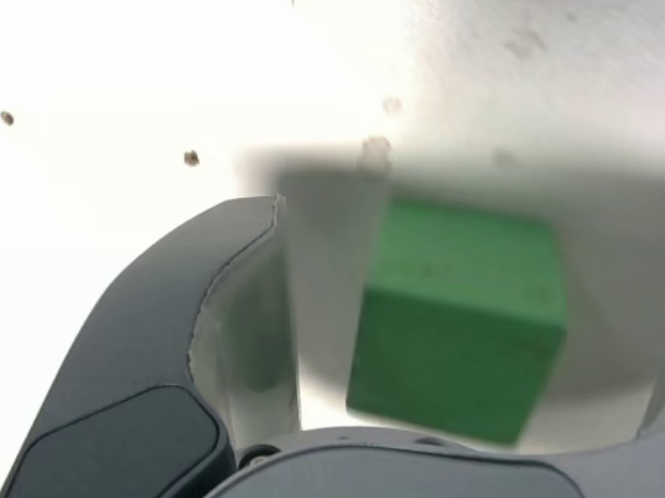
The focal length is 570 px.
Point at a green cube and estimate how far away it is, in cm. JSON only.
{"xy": [463, 312], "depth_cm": 11.2}
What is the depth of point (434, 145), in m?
0.14
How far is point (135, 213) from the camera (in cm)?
17.4
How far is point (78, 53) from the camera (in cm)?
15.0
